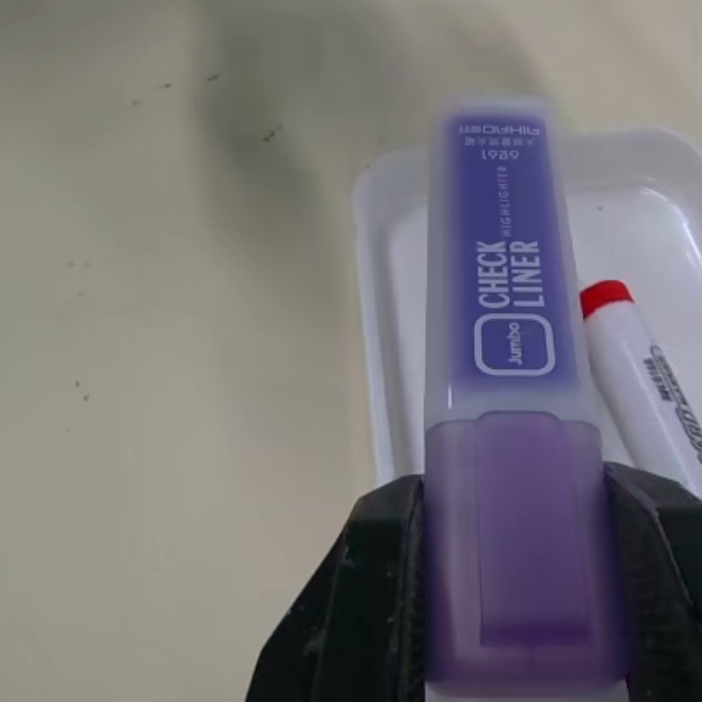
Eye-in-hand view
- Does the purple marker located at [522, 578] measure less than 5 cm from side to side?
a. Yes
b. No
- a. Yes
